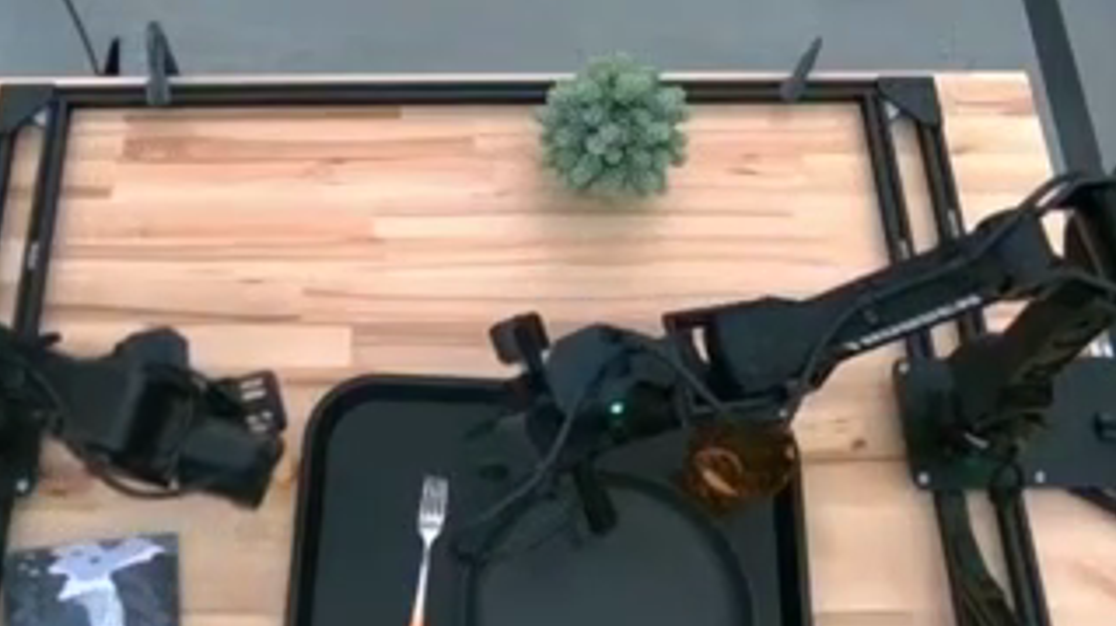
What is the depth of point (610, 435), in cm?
81.4
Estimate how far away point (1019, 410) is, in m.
0.890
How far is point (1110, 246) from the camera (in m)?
0.685
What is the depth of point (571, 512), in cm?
83.6
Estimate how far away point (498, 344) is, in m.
0.852
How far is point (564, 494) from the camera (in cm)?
78.8
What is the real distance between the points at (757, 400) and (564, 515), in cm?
17.9
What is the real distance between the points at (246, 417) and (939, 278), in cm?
55.9
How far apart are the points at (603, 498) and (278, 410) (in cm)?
28.6
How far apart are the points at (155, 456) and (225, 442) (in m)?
0.051
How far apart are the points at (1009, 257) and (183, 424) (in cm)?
57.6
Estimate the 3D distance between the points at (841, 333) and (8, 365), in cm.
54.7
